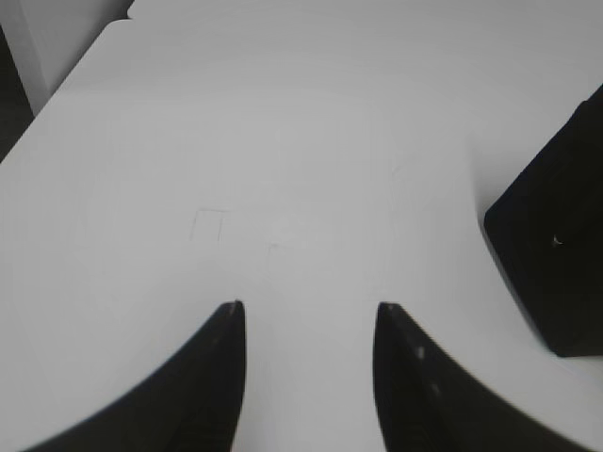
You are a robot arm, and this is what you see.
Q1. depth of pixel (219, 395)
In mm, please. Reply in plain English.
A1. Roughly 88 mm.

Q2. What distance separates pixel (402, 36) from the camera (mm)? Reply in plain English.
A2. Close to 620 mm.

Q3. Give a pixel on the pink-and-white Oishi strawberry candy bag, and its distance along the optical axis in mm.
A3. I can't see the pink-and-white Oishi strawberry candy bag here.

